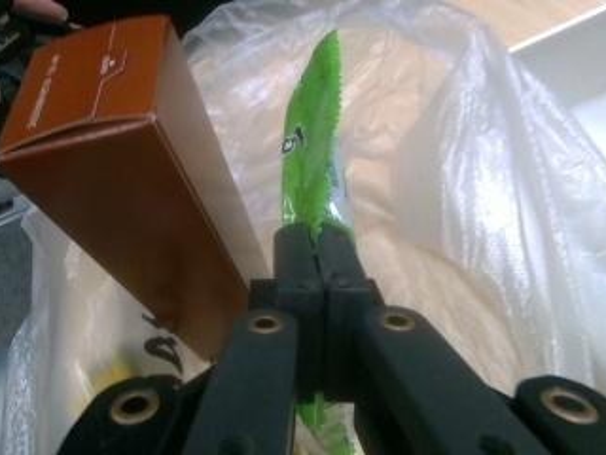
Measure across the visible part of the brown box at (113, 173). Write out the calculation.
Physical size: about 13.7 cm
Endpoints: (61, 39), (176, 332)
Size in pixels = sqrt((176 - 61)^2 + (332 - 39)^2) = 315 px
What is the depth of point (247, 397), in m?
0.055
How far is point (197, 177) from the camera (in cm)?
13.6
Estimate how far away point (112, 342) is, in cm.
20.6
